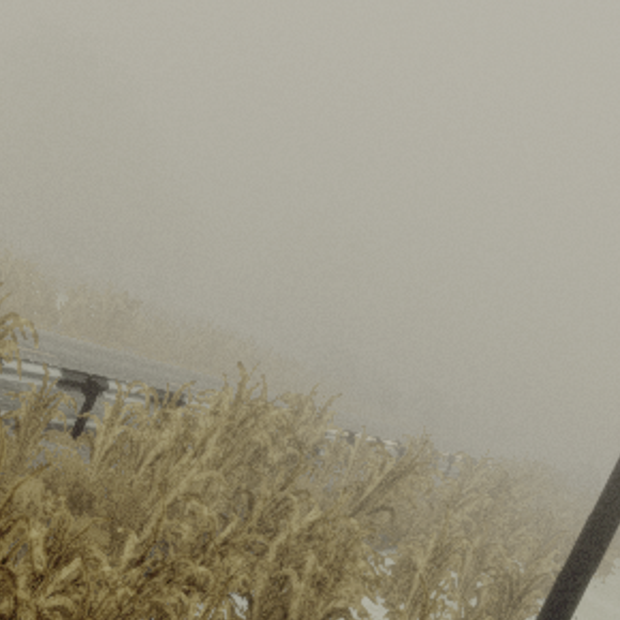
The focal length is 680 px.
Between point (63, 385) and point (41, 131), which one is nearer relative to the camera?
point (63, 385)

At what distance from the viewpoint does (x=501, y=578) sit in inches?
377

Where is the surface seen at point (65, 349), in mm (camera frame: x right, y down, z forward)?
(-5788, 929, 15265)

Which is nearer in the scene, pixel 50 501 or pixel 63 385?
pixel 50 501

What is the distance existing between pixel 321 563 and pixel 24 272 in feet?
55.5

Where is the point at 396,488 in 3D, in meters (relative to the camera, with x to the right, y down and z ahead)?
(1.19, 2.65, 10.23)

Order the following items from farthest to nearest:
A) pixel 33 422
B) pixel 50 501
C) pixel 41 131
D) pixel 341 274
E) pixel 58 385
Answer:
pixel 341 274 → pixel 41 131 → pixel 58 385 → pixel 33 422 → pixel 50 501

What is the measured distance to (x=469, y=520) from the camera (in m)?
12.9

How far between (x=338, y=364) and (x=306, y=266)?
23.9m

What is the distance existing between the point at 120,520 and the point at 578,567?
471cm

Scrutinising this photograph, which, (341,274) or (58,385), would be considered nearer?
(58,385)

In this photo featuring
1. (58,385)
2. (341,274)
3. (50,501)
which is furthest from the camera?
(341,274)
